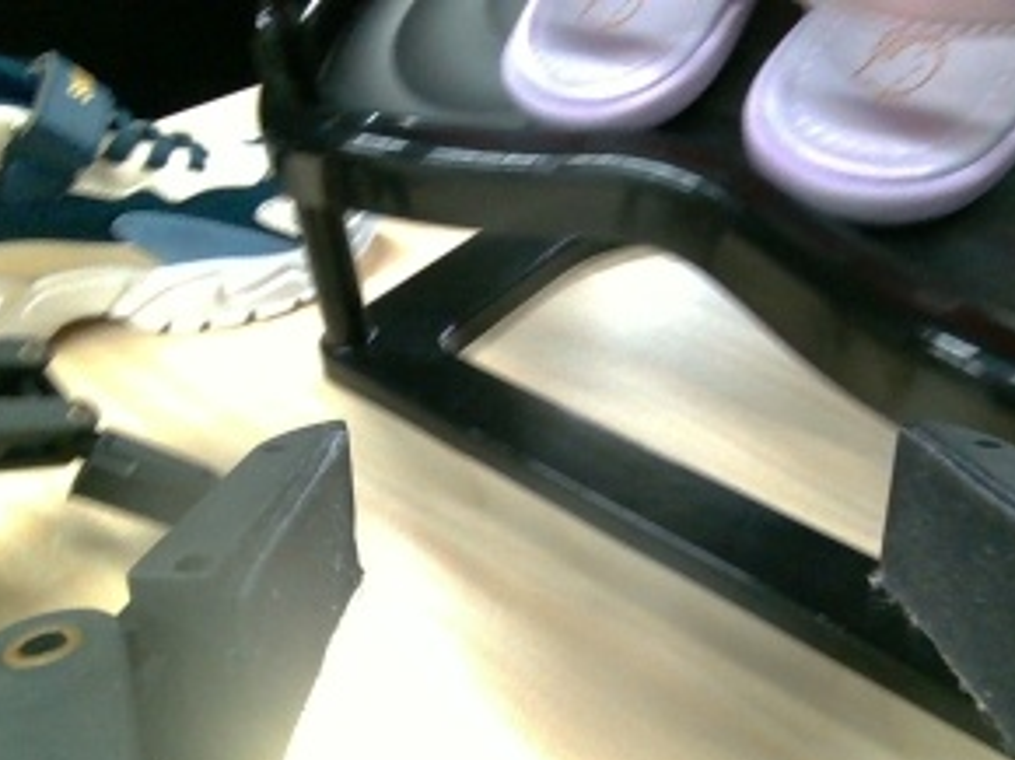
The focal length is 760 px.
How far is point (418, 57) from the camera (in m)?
0.22
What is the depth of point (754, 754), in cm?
17.8
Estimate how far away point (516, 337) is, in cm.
29.4
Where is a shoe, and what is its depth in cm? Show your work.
Location: (610, 61)
Edges: (502, 64), (719, 64)
Apparent span = 719 - 502 = 217 px
Physical span ~ 5.1 cm
Depth = focal length * physical span / apparent span = 760 * 5.1 / 217 = 17.9 cm
